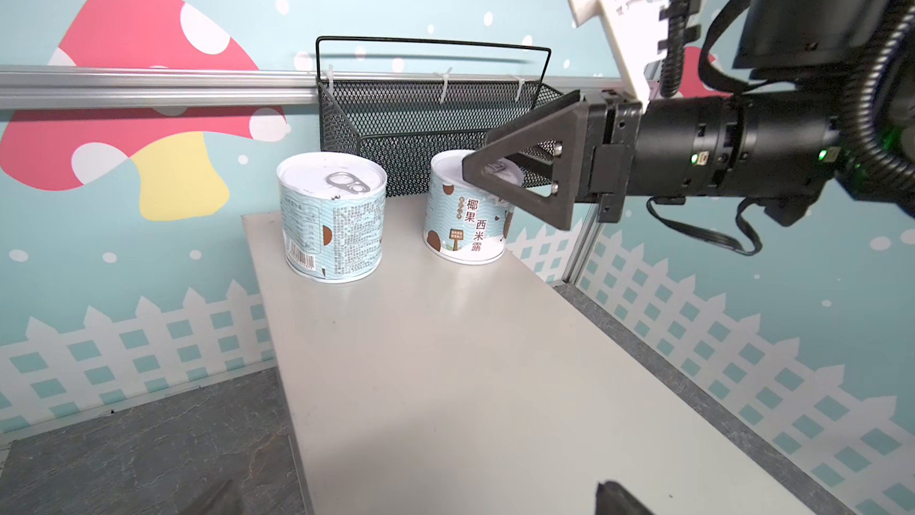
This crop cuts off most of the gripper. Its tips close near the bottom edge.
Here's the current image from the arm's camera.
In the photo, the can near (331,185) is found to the left of the gripper.
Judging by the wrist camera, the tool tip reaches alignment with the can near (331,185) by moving up.
